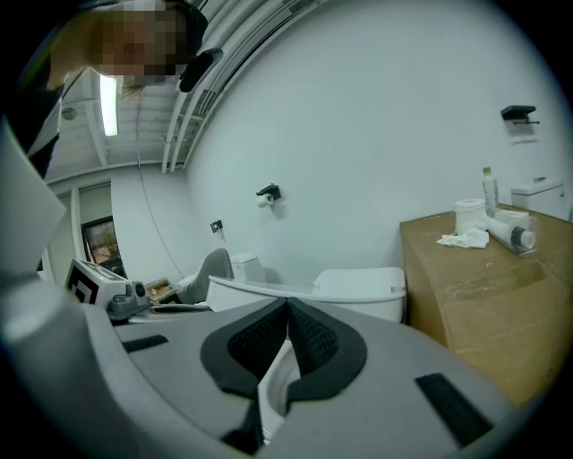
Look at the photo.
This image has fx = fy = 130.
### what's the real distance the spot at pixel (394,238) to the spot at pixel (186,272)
293.3 cm

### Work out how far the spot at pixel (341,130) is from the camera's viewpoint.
63.6 cm

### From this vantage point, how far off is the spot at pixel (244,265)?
103.9 cm

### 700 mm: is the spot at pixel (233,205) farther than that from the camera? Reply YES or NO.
YES

